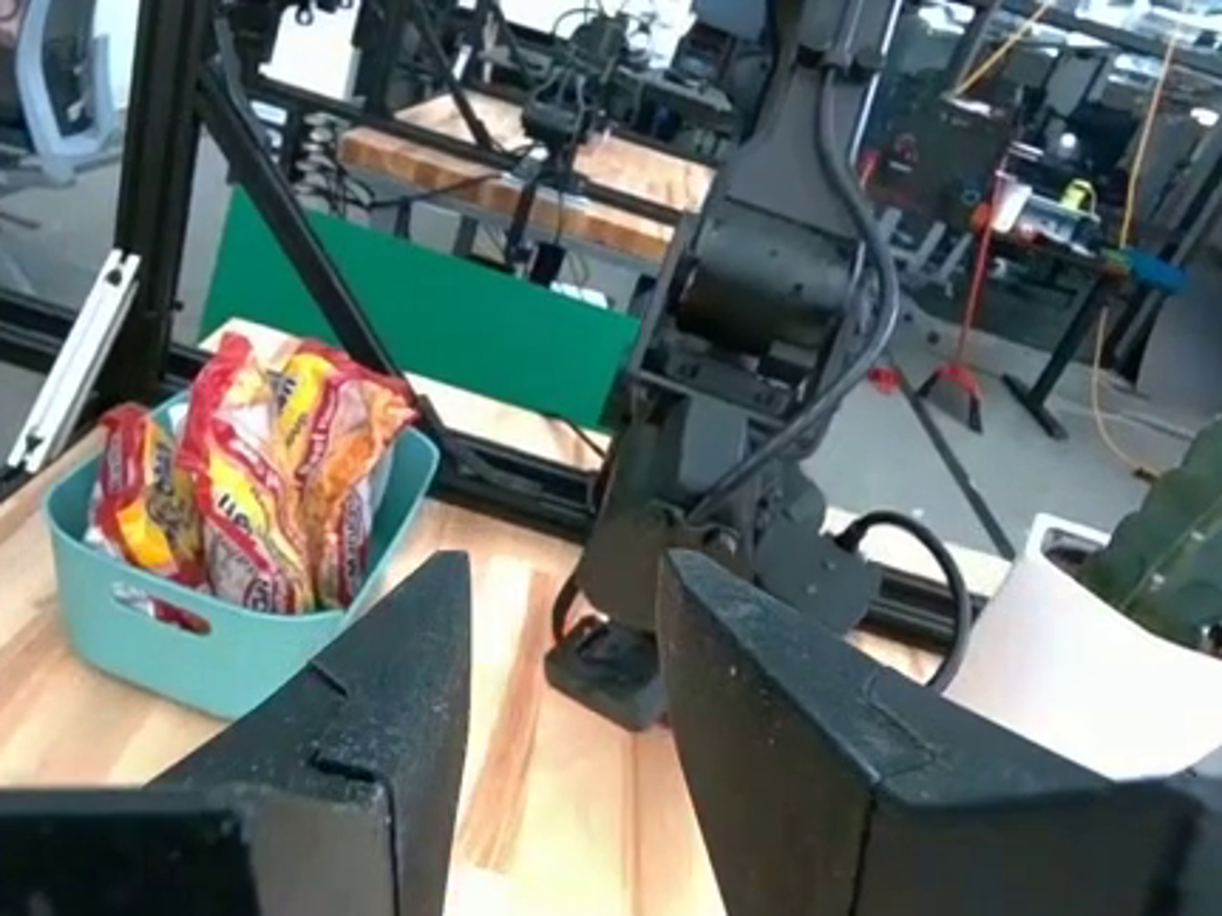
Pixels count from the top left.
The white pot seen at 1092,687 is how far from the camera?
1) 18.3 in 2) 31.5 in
1)
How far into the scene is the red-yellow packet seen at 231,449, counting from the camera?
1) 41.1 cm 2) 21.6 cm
1)
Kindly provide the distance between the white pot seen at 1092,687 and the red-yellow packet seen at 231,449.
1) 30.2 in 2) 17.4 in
2)
